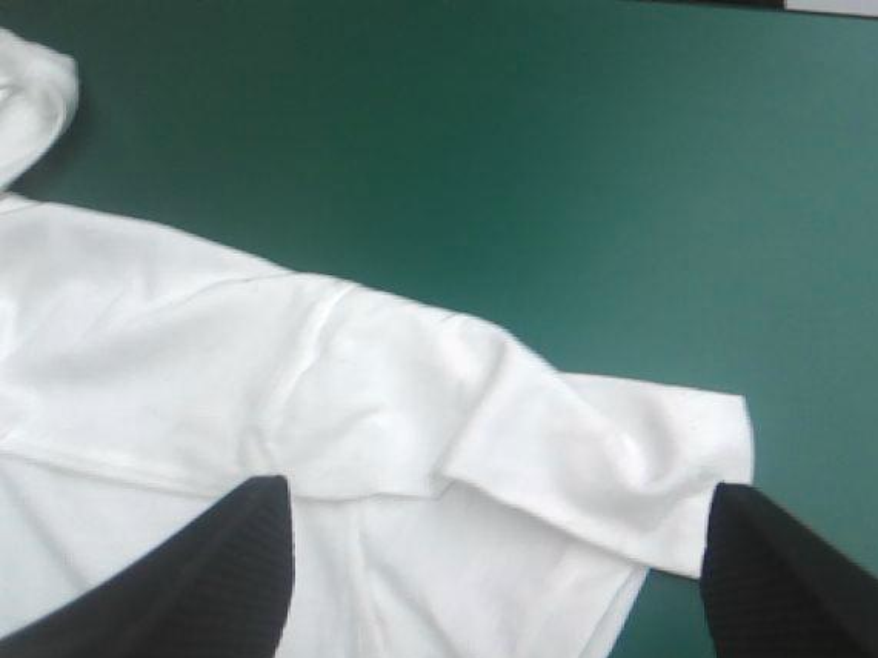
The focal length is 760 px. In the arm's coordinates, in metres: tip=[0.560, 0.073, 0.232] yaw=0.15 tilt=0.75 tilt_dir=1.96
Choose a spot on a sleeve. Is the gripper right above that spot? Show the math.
Sleeve: pixel (486, 598)
Spot straight below the gripper: (583, 582)
Error right in the image ≈ -0.032 m
Error up in the image ≈ -0.005 m
Image right, in the arm's axes = (cos(yaw), sin(yaw)) = (cos(0.15), sin(0.15)) = (0.989, 0.149)
Image up, in the arm's axes = (-sin(yaw), cos(yaw)) = (-0.149, 0.989)
Move = error right * image right + error up * image up = -0.032 * (0.989, 0.149) + (-0.005) * (-0.149, 0.989) = (-0.031, -0.010) m
Target = tip + move = (0.560, 0.073) + (-0.031, -0.010) = (0.529, 0.063) m
Length of the move = sqrt((-0.031)^2 + (-0.010)^2) = 0.033 m
Lined up (within 0.02 m)? 0.033 >= 0.02, so no
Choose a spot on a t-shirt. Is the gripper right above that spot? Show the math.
T-shirt: pixel (489, 498)
Spot straight below the gripper: (583, 582)
Error right in the image ≈ -0.031 m
Error up in the image ≈ 0.027 m
Image right, in the arm's axes = (cos(yaw), sin(yaw)) = (cos(0.15), sin(0.15)) = (0.989, 0.149)
Image up, in the arm's axes = (-sin(yaw), cos(yaw)) = (-0.149, 0.989)
Move = error right * image right + error up * image up = -0.031 * (0.989, 0.149) + 0.027 * (-0.149, 0.989) = (-0.035, 0.022) m
Target = tip + move = (0.560, 0.073) + (-0.035, 0.022) = (0.525, 0.095) m
Length of the move = sqrt((-0.035)^2 + 0.022^2) = 0.041 m
Lined up (within 0.02 m)? 0.041 >= 0.02, so no
